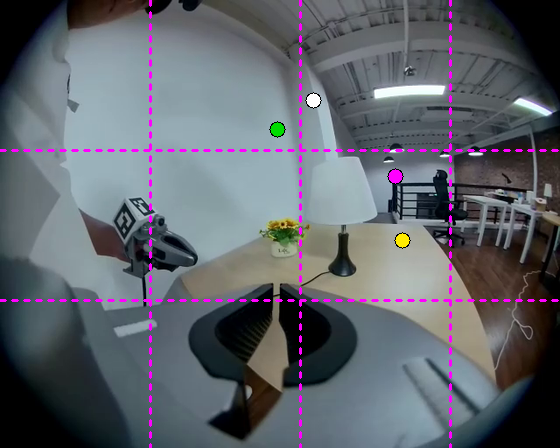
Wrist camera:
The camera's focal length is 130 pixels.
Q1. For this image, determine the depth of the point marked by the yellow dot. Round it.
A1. The camera sees the point marked by the yellow dot at a depth of 20 inches.

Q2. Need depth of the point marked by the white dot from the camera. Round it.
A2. In this image, the depth of the point marked by the white dot is roughly 42 inches.

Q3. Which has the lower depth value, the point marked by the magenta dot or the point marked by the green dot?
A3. In the depth comparison of the point marked by the magenta dot and the point marked by the green dot, the closer one is the point marked by the green dot.

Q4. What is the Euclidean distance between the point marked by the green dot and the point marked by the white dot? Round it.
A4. The direct distance between the point marked by the green dot and the point marked by the white dot works out to 23 inches.

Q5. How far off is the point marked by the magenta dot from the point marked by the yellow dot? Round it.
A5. The 3D distance between the point marked by the yellow dot and the point marked by the magenta dot comes to 157 inches.

